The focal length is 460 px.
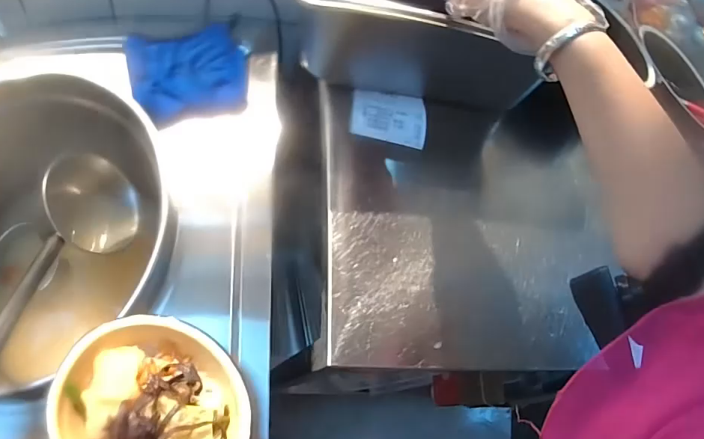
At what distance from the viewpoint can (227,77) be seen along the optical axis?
1.918 feet

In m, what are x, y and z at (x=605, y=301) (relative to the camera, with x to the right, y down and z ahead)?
(0.160, 0.042, 0.252)

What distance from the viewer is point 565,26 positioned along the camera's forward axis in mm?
249

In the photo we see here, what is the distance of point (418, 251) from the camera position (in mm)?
433

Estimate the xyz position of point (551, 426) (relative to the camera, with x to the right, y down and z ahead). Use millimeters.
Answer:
(143, 132, 271)

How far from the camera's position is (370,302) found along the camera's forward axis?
0.402 meters

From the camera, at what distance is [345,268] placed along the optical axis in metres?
0.410

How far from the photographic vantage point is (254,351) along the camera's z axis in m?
0.455

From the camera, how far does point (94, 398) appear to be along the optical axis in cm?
34.5

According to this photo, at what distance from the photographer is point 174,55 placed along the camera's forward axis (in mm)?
569

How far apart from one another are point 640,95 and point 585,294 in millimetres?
132

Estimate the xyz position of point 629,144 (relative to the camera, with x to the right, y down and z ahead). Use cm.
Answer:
(17.3, -5.4, 24.7)

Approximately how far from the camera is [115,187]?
62.2 cm
